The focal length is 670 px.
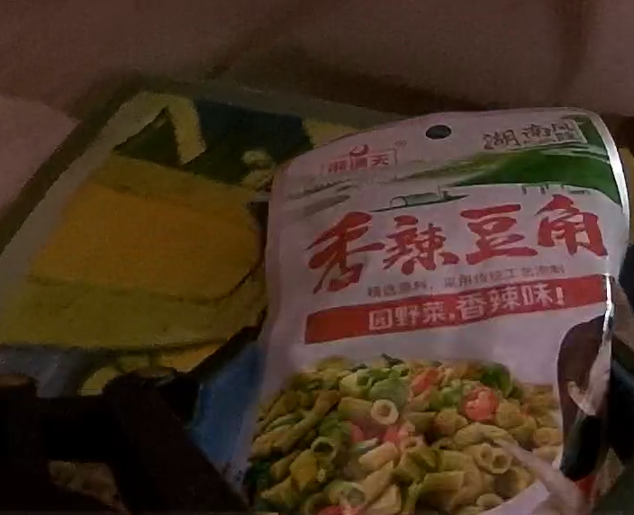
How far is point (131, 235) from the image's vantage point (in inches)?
13.89

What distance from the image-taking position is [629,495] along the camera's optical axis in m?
0.066

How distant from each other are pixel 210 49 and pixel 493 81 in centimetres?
22.1

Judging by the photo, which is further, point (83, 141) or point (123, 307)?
point (83, 141)

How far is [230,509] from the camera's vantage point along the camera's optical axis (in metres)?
0.071

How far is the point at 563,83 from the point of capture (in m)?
0.417

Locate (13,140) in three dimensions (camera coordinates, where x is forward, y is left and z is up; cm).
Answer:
(37.2, 18.6, 6.5)

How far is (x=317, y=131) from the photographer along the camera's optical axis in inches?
16.55

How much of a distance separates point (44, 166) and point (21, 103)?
0.272 feet

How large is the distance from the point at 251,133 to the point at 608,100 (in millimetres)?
243

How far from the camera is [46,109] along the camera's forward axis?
15.41 inches

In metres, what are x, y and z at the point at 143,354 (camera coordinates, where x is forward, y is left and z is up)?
(0.295, 0.079, -0.044)

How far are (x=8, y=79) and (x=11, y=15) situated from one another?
0.082 m

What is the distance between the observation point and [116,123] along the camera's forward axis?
1.325ft

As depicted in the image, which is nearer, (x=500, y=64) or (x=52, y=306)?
(x=52, y=306)

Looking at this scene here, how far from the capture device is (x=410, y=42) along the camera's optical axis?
44.6 cm

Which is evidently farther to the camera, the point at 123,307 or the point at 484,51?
the point at 484,51
